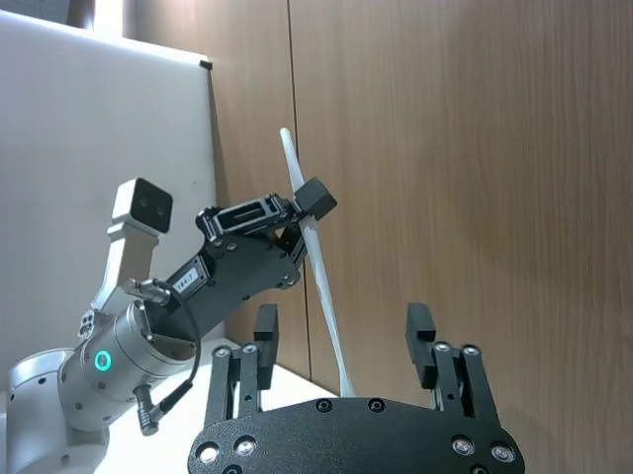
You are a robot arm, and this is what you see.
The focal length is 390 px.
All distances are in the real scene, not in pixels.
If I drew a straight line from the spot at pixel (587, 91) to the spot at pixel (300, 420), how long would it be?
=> 34.6 cm
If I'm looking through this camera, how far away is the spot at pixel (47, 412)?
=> 25.8 cm
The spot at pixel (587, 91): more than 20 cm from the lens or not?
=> Yes
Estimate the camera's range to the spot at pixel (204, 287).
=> 23.8 cm
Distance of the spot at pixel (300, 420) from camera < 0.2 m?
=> Yes
